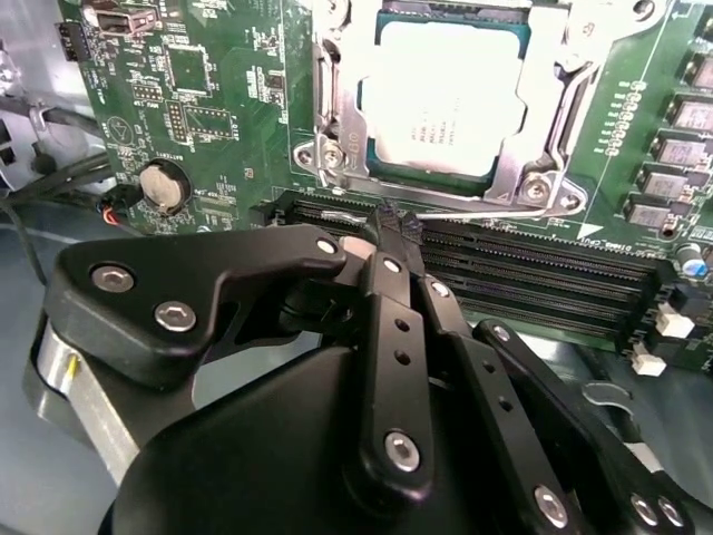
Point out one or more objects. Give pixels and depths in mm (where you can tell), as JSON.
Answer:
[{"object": "thin wire locking lever", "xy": [481, 215]}, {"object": "cpu cover", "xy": [348, 67], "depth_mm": 135}]

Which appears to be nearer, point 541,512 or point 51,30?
point 541,512

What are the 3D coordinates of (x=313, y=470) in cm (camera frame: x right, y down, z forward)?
(-0.6, 2.9, 6.2)

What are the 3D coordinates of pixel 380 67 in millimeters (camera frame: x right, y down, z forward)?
(8, -59, 132)

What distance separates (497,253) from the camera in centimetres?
16.4

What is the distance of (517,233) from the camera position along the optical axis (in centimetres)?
15.8

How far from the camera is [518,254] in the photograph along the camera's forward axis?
162 millimetres

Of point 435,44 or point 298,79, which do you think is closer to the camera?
point 435,44

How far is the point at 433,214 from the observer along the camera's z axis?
16.2 cm

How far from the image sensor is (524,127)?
0.131 meters

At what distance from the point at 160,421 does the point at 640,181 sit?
0.143 meters

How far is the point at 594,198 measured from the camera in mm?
143

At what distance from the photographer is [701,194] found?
132 millimetres

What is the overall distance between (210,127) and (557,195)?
130mm

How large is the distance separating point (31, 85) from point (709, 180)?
272 millimetres

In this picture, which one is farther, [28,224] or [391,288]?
[28,224]

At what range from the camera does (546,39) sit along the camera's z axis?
0.381 feet

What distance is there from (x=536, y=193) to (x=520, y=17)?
52 millimetres
